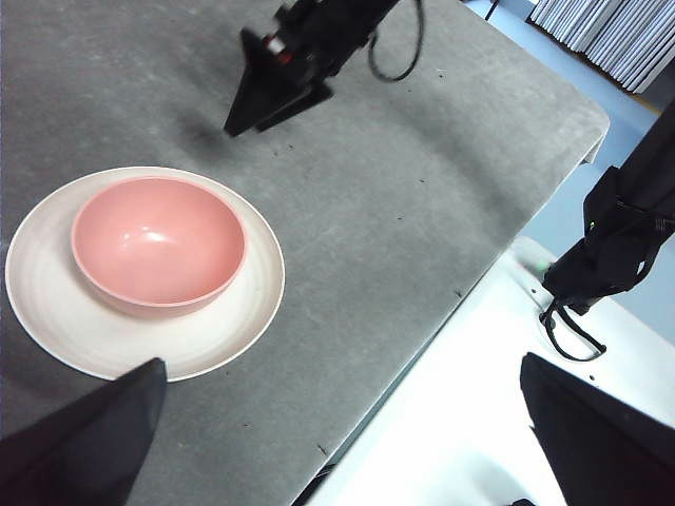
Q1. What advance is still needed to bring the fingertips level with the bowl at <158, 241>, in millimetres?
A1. ~284 mm.

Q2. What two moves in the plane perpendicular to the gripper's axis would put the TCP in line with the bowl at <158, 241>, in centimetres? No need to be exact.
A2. 16 cm left, then 6 cm down.

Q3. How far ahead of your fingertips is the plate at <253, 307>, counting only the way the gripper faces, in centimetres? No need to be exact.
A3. ~26 cm.

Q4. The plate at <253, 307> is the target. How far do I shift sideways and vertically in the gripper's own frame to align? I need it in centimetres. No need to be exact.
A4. 8 cm left, then 11 cm down.

